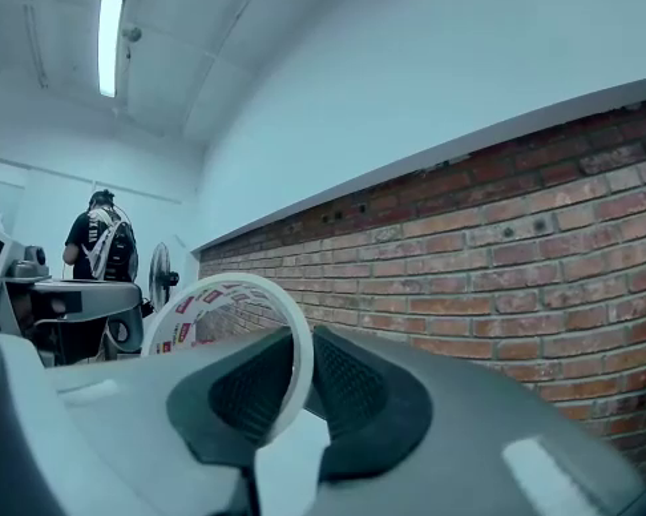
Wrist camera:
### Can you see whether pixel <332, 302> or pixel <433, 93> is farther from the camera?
pixel <332, 302>

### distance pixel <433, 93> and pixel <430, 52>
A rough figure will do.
20 centimetres

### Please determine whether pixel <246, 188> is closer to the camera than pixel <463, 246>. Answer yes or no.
no

